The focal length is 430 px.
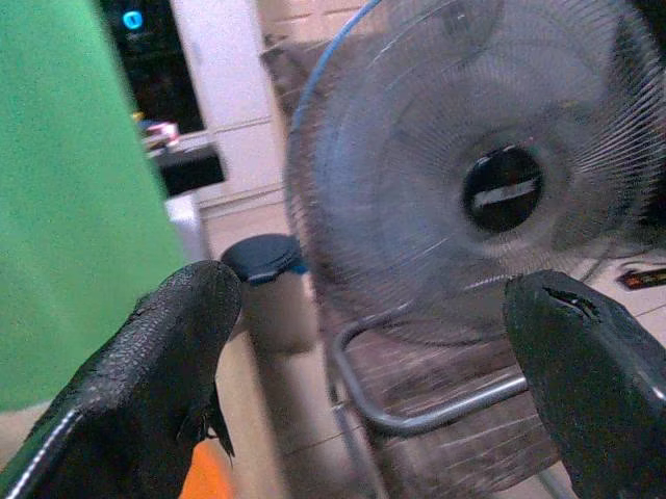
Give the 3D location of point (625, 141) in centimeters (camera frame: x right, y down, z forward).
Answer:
(27.7, -10.3, 40.8)

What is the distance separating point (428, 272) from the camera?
447 millimetres

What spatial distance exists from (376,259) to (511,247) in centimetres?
14.4

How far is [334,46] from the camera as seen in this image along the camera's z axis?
14.79 inches

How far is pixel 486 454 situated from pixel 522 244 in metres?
0.27

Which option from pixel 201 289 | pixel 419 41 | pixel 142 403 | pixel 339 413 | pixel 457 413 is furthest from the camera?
pixel 339 413

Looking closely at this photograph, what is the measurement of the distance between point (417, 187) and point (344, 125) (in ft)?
0.29

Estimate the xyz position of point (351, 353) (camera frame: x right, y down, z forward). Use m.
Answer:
(0.020, 0.161, 0.651)

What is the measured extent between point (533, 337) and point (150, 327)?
0.246 feet

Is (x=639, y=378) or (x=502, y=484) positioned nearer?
(x=639, y=378)

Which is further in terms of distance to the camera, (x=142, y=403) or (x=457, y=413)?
(x=457, y=413)

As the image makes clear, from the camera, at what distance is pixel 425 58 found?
368 mm

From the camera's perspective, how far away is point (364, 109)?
1.253 feet

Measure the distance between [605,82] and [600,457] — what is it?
1.366 ft

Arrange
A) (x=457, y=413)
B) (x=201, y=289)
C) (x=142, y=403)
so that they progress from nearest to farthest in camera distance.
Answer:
(x=142, y=403), (x=201, y=289), (x=457, y=413)

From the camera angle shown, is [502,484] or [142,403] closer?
[142,403]

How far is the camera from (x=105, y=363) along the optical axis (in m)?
0.06

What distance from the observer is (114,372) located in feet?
0.20

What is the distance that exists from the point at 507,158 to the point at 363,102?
0.465 ft

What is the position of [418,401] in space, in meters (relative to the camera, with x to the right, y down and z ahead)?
(0.107, 0.204, 0.564)

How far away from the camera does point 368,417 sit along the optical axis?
54.4cm

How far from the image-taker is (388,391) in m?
0.58

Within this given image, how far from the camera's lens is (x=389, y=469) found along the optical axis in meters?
0.52
